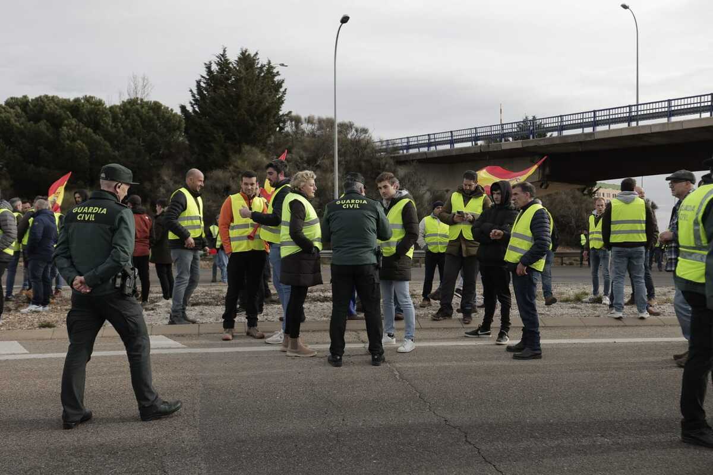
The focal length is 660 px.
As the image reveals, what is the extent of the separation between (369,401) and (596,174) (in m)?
34.3

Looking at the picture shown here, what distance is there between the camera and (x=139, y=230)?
1076 centimetres

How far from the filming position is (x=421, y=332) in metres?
8.83

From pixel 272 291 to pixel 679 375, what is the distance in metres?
8.43

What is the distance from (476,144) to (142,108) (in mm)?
23353

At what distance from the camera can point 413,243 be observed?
7.36 m

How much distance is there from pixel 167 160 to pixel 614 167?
27.4m

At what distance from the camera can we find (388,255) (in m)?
7.61

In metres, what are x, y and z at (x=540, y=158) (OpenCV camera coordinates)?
(10.18, -4.39, 36.53)

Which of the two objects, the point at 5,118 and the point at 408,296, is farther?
the point at 5,118

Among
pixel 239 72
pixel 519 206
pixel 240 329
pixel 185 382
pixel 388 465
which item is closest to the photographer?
pixel 388 465

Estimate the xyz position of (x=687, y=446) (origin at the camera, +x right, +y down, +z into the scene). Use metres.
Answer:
(2.18, 1.38, 4.34)

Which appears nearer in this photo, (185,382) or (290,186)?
(185,382)

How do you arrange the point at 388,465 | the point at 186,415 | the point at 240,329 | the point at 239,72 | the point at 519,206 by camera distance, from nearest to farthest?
1. the point at 388,465
2. the point at 186,415
3. the point at 519,206
4. the point at 240,329
5. the point at 239,72

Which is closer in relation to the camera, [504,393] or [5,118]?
[504,393]

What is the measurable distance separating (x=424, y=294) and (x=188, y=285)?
399 cm

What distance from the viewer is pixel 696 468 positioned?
3.95m

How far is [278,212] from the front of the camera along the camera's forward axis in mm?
7742

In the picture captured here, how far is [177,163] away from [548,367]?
39.2 metres

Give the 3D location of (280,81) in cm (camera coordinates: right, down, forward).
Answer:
(-494, -1021, 4303)

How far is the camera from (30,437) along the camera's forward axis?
14.9 feet

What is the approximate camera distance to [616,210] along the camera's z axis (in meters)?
9.49

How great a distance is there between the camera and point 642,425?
15.6ft
